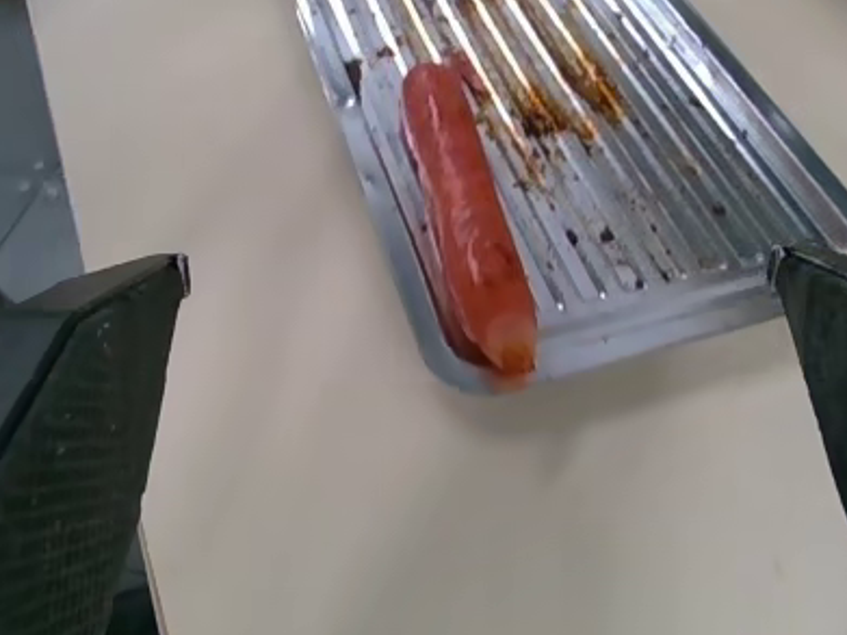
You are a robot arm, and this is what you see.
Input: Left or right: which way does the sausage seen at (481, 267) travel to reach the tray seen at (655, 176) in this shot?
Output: Right
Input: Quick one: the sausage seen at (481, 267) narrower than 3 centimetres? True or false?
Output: True
